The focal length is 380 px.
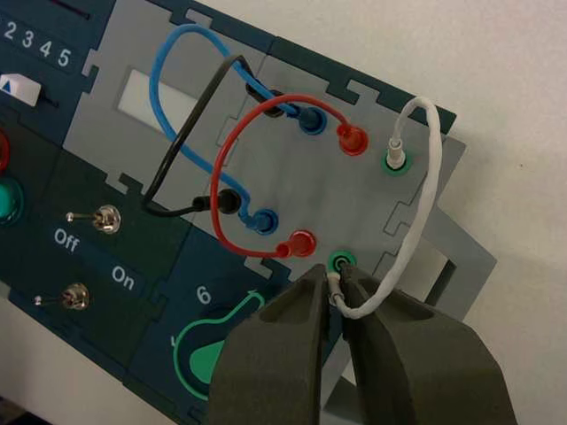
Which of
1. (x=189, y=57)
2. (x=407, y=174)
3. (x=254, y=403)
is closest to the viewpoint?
(x=254, y=403)

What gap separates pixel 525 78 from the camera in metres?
0.232

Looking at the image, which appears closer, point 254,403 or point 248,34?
point 254,403

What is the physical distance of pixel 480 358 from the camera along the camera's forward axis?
6.9 centimetres

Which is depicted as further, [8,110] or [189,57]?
[8,110]

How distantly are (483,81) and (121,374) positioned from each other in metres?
0.295

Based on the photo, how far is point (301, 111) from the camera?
7.27 inches

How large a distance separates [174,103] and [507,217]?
0.726 feet

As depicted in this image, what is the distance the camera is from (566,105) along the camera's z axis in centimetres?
22.6

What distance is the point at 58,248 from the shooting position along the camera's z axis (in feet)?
0.799

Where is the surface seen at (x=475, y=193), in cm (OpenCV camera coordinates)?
(13.0, -1.3, 24.6)

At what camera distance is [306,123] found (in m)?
0.185

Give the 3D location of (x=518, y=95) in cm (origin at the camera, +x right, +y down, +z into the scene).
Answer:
(15.4, -7.7, 23.4)

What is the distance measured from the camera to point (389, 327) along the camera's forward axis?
0.082 m

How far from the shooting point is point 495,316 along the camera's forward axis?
0.806ft

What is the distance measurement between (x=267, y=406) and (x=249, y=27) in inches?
7.32

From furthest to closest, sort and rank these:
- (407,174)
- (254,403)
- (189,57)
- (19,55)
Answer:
(19,55), (189,57), (407,174), (254,403)

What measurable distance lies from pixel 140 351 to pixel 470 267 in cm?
19.0

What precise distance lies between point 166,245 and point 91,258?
0.053 metres

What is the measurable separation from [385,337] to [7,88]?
0.845 ft

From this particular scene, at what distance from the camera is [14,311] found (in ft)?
1.237

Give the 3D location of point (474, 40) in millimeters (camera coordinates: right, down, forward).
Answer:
(127, -115, 241)

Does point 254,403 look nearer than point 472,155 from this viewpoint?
Yes
